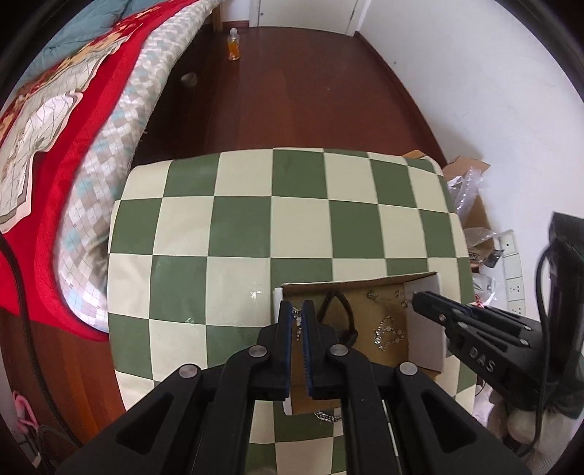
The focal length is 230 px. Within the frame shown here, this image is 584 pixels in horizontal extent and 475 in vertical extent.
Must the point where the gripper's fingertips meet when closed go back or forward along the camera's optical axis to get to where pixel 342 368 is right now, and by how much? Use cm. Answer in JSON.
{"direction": "back", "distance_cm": 6.5}

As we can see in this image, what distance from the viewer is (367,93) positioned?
1001mm

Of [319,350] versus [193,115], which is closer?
[319,350]

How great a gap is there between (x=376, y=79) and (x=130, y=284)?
1.598 meters

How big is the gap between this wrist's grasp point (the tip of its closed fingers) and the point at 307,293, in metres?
0.113

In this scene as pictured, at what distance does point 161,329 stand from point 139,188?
0.632 feet

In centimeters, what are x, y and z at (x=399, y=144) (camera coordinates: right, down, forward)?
(51.6, -50.1, 92.1)

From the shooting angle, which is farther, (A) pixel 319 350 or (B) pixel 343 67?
(B) pixel 343 67

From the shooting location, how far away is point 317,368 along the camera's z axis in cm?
6.8

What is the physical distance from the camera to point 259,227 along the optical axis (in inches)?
10.34

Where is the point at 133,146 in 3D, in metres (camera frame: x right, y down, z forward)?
(-0.303, -0.193, 0.313)

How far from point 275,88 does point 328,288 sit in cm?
108.2

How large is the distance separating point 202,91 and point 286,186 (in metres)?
1.009

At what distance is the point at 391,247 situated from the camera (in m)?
0.280

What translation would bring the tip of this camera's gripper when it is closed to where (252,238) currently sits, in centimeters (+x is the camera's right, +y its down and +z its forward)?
(-4.8, -4.6, 12.8)

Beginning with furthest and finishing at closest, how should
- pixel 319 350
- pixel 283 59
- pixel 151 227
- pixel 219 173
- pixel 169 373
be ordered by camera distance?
pixel 283 59
pixel 219 173
pixel 151 227
pixel 169 373
pixel 319 350

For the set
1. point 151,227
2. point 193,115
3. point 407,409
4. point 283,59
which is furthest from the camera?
point 283,59

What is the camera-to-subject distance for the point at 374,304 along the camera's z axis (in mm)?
256

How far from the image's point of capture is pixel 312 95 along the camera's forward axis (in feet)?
3.034

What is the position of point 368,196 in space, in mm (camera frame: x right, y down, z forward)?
(104, -71, 295)

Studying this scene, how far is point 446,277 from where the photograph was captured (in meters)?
0.283

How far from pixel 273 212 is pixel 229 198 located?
58 mm

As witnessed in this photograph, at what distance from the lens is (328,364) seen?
6.9 centimetres

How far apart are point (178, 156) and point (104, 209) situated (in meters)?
0.590

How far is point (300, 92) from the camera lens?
919mm

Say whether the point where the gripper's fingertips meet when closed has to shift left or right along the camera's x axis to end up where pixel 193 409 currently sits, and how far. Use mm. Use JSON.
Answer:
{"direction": "left", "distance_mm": 29}

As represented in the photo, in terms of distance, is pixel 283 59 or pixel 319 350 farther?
pixel 283 59
